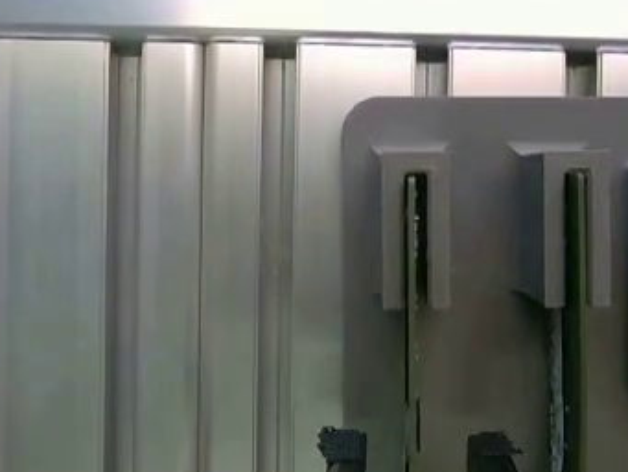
### How much distance separates the camera from the ram located at (x=417, y=288) (centimetres)? Answer in JSON.
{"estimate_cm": 16.3}

### Distance between pixel (x=492, y=389) and pixel (x=610, y=54) please
Answer in centimetres. Answer in JSON.
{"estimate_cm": 9.3}

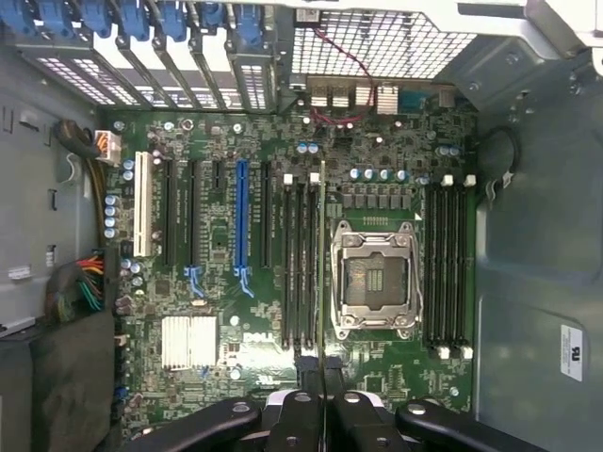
### How much distance separates the camera from the CPU socket located at (x=376, y=282) (centimetres)? Answer in JSON.
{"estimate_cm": 32.3}

### Distance between the CPU socket located at (x=376, y=282) and pixel (x=206, y=258) please
Answer in centimetres. Answer in JSON.
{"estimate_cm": 14.8}

